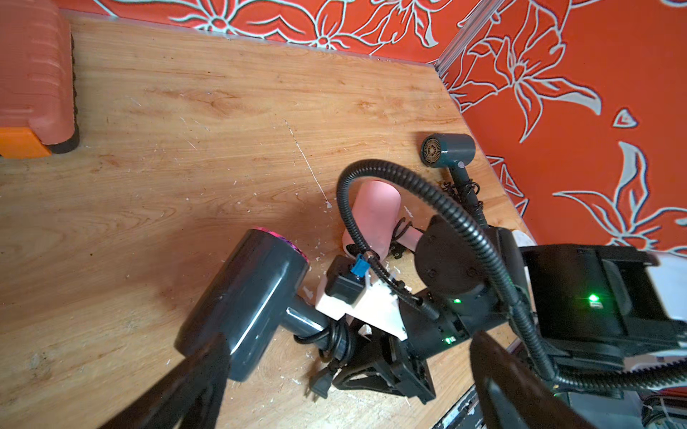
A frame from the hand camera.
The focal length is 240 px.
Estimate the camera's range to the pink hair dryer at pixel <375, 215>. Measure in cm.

The depth is 36.2 centimetres.

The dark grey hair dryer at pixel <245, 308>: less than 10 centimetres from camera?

no

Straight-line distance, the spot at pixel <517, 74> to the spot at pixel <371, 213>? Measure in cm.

approx 65.3 centimetres

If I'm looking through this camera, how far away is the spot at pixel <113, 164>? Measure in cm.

The camera is 30.6 centimetres from the spot at pixel <113, 164>.

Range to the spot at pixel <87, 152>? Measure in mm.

Somewhere near 299 millimetres.

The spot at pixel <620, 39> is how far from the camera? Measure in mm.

That's 516 millimetres.

